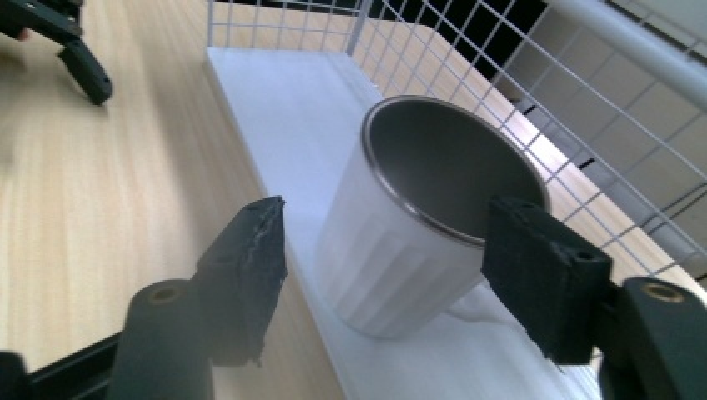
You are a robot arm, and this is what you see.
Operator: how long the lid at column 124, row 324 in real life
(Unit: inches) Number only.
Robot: Not in frame.
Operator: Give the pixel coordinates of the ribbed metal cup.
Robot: column 417, row 225
